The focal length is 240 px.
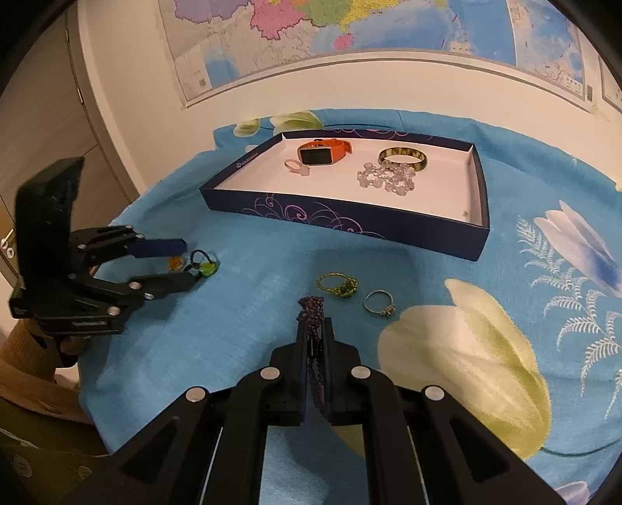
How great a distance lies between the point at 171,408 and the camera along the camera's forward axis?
56mm

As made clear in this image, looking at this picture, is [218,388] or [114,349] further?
[114,349]

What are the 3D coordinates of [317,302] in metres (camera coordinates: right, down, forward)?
(0.002, 0.019, 0.133)

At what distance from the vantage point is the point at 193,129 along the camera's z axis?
0.568 metres

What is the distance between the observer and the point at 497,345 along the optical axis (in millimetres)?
102

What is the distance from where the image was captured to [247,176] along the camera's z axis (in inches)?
11.88

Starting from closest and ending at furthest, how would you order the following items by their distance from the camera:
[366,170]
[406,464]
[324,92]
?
[406,464]
[366,170]
[324,92]

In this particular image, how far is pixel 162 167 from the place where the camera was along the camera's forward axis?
0.810m

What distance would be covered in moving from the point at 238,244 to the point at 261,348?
0.109 metres

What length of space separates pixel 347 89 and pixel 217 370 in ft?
1.436

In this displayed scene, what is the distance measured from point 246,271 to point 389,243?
11.4 centimetres

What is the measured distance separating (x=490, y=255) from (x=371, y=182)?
0.463 ft

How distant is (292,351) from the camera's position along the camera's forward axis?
0.302 ft

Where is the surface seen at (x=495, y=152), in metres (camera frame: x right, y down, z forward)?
(0.270, -0.171, 0.244)

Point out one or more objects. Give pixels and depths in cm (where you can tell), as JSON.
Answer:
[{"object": "gold ring", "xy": [337, 286]}, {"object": "orange watch", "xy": [325, 152], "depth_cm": 27.3}, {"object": "tray", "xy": [350, 222], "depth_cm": 18.2}, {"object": "crystal bracelet", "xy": [385, 179]}, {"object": "silver ring", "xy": [379, 305]}, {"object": "patterned bangle", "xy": [402, 158]}]

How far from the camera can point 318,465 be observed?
87mm

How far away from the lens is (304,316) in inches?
4.86
